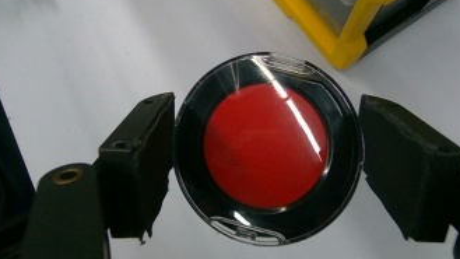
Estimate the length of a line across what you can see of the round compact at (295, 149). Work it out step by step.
True size ≈ 5.1 cm
Edges: (174, 149), (362, 149)
Size in the image = 362 - 174 = 188 px
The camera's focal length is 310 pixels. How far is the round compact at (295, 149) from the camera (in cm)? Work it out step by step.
Distance = focal length * true size / size in the image = 310 * 5.1 / 188 = 8.4 cm
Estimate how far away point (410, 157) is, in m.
0.07
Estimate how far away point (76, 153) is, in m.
0.28
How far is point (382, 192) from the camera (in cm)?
8.3
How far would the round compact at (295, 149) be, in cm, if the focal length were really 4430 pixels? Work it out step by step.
Distance = focal length * true size / size in the image = 4430 * 5.1 / 188 = 120.2 cm
